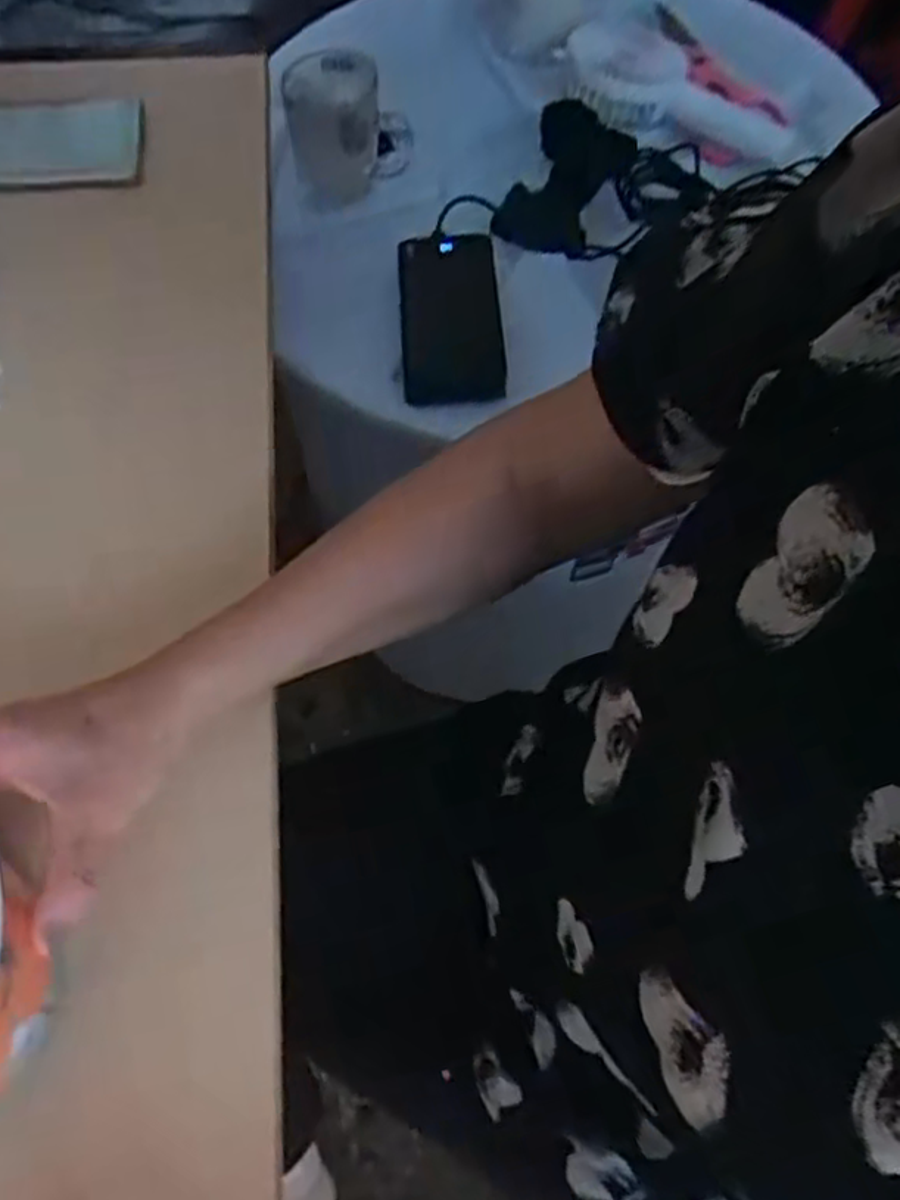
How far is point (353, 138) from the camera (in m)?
0.710
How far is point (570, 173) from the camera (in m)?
0.723
